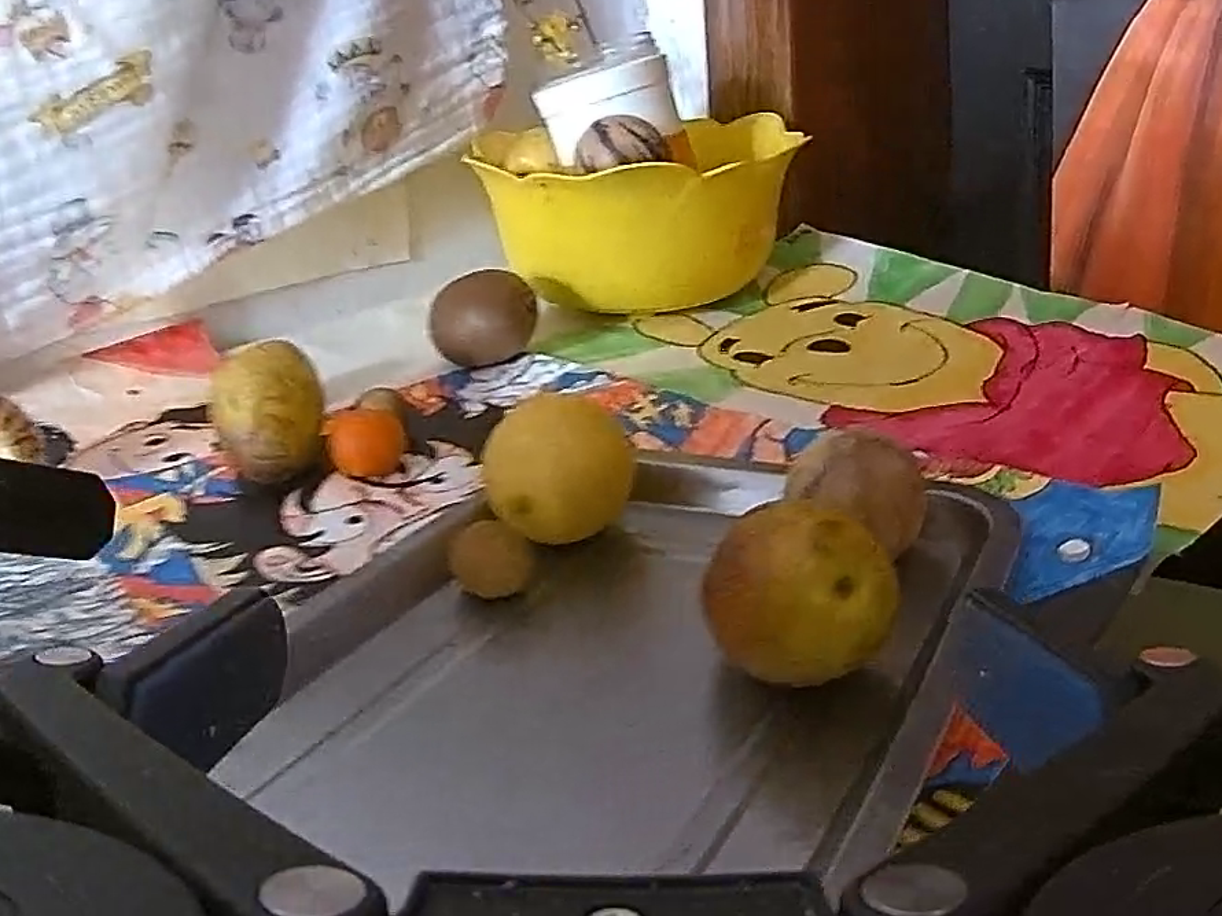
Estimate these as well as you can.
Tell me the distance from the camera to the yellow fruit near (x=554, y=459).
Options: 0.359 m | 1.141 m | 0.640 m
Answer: 0.359 m
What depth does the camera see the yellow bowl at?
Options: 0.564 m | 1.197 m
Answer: 0.564 m
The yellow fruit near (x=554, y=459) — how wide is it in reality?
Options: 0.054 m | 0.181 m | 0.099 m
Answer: 0.054 m
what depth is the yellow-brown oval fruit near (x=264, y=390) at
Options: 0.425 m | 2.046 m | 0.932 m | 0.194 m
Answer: 0.425 m
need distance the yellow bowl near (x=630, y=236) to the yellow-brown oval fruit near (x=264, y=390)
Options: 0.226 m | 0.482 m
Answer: 0.226 m
